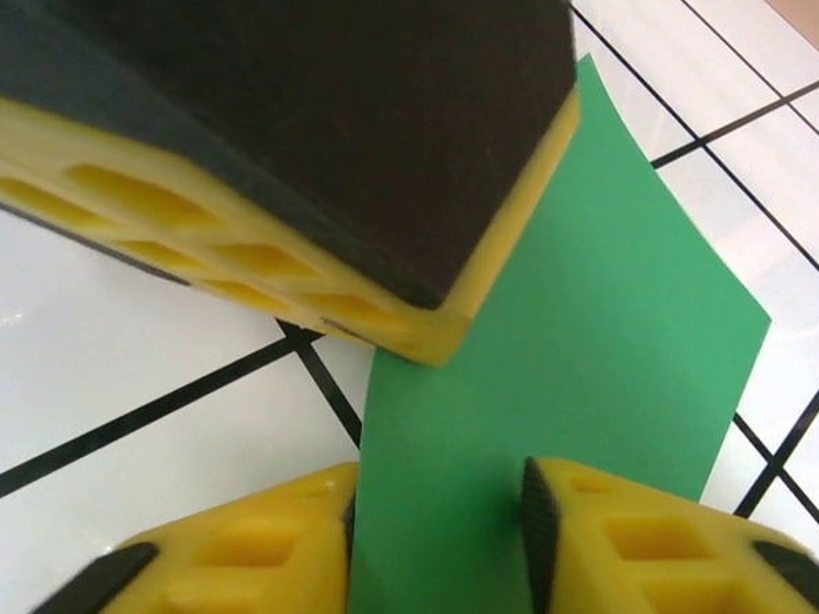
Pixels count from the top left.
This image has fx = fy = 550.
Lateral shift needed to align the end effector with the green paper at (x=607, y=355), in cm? right by 3.9 cm
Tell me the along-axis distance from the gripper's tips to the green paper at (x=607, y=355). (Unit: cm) about 4.5 cm
